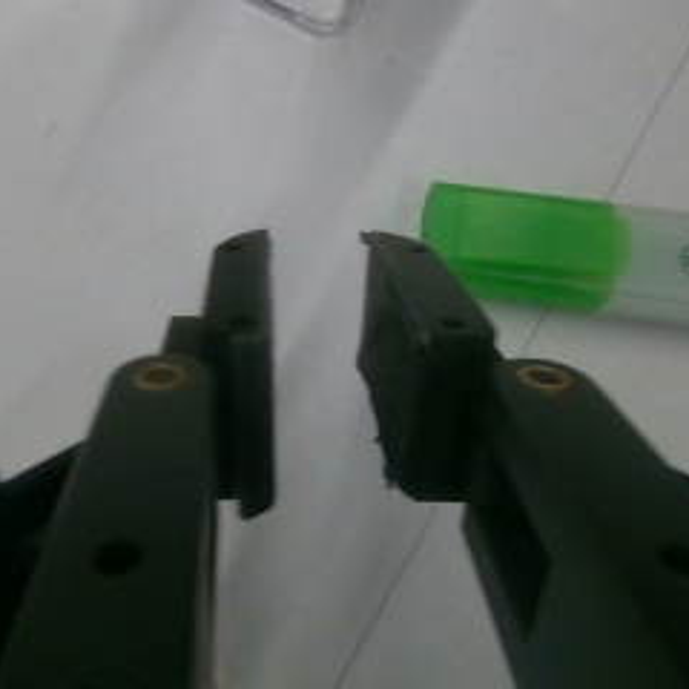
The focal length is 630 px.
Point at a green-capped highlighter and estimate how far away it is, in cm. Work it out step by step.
Pixel: (684, 268)
Edge pixels: (648, 317), (661, 211)
Size in pixels = √((661 - 648)² + (317 - 211)²) = 107 px
Physical size ≈ 2.3 cm
Depth = focal length · physical size / size in pixels = 630 · 2.3 / 107 = 13.5 cm
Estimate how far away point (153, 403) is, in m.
0.07
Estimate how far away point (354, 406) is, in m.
0.14
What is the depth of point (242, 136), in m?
0.15
